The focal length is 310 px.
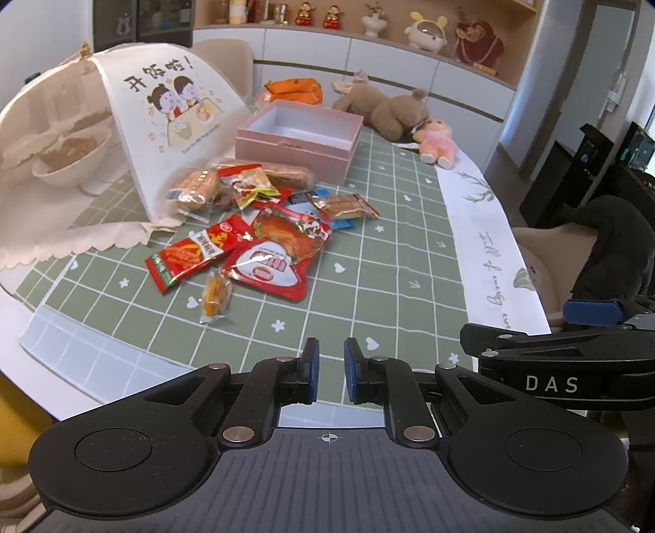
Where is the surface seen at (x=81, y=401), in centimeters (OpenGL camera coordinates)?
(-24.6, -13.1, -21.1)

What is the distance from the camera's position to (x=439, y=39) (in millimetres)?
1111

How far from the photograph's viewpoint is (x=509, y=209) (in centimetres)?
214.9

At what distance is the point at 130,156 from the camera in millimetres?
335

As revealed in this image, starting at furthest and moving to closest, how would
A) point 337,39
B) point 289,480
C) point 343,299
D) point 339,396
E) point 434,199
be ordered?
point 337,39 > point 434,199 > point 343,299 > point 339,396 > point 289,480

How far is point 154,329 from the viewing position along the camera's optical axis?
284 mm

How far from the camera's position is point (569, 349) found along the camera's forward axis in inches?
3.44

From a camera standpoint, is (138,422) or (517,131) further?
(517,131)

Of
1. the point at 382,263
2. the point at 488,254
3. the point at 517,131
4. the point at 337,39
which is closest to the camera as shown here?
the point at 382,263

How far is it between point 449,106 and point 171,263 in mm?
1461

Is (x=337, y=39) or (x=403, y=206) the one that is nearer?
(x=403, y=206)

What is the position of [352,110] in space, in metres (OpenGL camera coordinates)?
(0.063, 0.399, -0.692)

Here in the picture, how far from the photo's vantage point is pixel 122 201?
40.3 centimetres

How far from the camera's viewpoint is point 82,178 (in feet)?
1.362

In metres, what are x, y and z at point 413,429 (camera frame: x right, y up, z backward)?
(0.019, -0.036, -0.061)

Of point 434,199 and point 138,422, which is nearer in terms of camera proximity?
point 138,422

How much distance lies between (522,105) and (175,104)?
3529 mm

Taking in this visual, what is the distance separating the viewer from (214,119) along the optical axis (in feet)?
1.636

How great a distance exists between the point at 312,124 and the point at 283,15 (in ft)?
3.941

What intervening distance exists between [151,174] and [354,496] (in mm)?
453

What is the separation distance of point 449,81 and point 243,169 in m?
1.276

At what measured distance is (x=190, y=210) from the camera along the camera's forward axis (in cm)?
38.3

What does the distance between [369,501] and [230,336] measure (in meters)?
0.278
